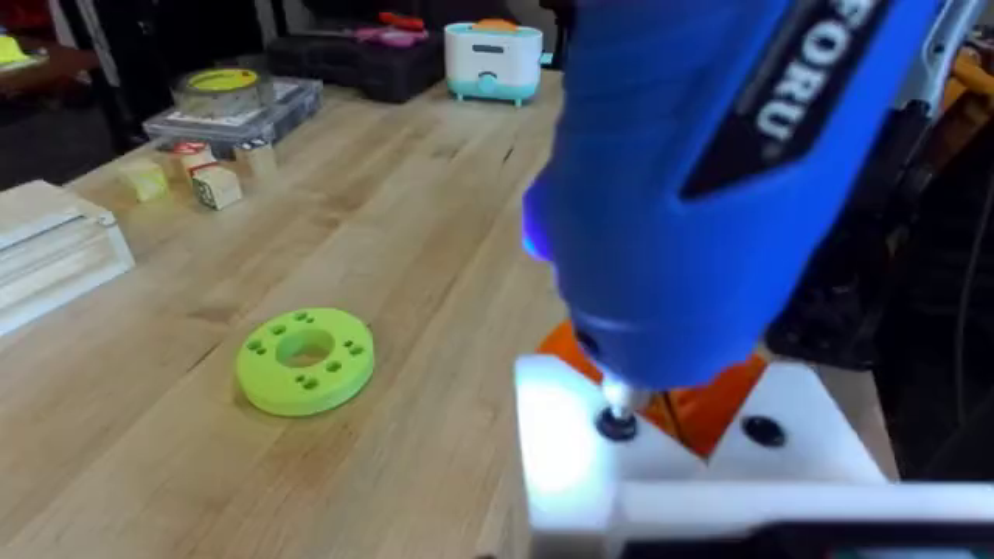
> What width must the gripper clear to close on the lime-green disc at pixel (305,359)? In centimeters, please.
8.7 centimeters
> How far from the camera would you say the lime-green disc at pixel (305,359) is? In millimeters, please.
392 millimeters
